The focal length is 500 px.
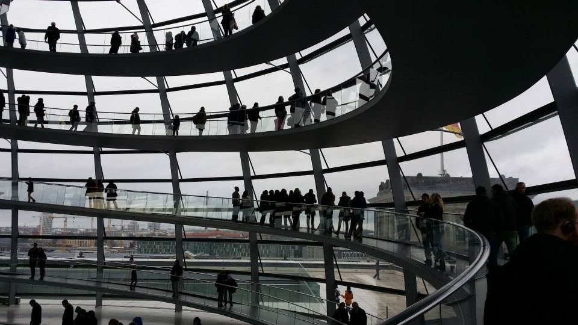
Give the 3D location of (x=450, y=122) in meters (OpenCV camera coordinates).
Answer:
(4.95, -1.23, 15.41)

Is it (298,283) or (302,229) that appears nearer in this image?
(302,229)

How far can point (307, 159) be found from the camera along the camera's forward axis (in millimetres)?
25688

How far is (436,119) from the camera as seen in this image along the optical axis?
15.4 meters

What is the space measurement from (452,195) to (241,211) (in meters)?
9.10

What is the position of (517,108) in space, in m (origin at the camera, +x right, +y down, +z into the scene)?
(7.22, -1.70, 15.85)

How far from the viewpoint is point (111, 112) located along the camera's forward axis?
26.5m

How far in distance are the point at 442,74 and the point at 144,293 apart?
61.8 ft

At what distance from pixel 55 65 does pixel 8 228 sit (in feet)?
34.6

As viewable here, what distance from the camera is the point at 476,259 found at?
545 cm

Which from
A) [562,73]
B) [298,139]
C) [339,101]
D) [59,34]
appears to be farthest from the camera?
[59,34]

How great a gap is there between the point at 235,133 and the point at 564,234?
798 inches

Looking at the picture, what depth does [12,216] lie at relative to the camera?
93.6 ft

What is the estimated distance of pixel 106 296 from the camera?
96.3 feet

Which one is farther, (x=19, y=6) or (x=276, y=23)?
(x=19, y=6)

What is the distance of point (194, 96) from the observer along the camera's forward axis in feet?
91.4

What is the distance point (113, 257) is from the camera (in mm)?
28781

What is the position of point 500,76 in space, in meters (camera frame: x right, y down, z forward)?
(4.69, -1.92, 11.16)

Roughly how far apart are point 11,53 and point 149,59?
258 inches

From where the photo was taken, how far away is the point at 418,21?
8.63m

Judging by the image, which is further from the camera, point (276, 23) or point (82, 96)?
point (82, 96)

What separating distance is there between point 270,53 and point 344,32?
11.9 ft

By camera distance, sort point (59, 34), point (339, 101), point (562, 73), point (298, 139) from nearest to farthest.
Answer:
point (562, 73)
point (339, 101)
point (298, 139)
point (59, 34)
